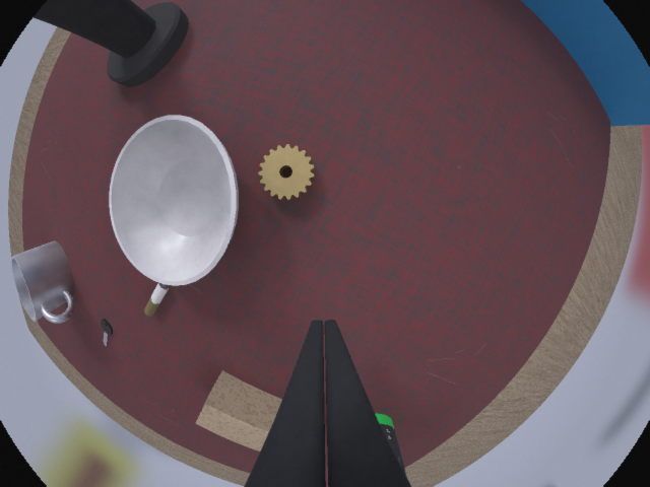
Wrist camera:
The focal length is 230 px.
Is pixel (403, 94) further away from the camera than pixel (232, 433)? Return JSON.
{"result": false}
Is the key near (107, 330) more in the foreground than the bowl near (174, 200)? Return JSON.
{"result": false}
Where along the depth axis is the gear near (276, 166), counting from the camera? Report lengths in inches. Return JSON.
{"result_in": 5.3}
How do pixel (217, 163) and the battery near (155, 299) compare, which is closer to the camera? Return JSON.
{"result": "pixel (217, 163)"}
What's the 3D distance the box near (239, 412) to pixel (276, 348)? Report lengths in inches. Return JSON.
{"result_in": 2.9}
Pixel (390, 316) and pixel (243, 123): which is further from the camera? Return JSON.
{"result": "pixel (390, 316)"}
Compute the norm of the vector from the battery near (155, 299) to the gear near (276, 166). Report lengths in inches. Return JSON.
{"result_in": 6.1}
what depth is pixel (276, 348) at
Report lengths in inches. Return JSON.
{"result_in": 7.1}
